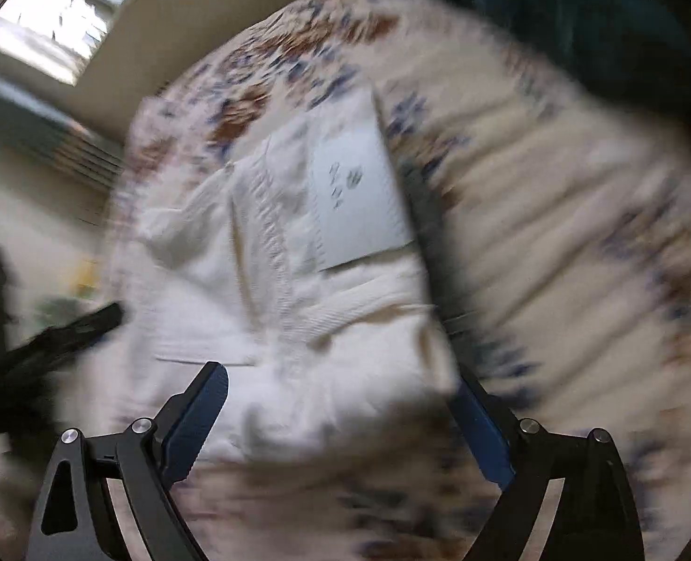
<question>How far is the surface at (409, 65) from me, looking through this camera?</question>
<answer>0.252 m</answer>
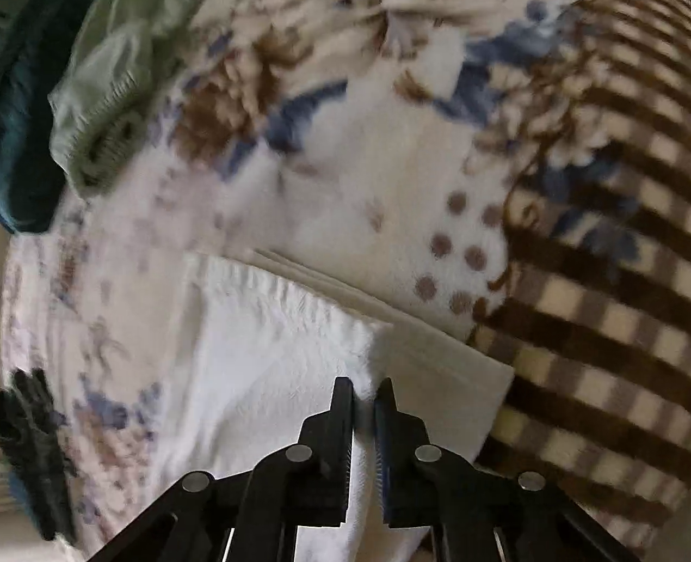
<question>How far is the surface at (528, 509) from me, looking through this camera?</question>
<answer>0.050 m</answer>
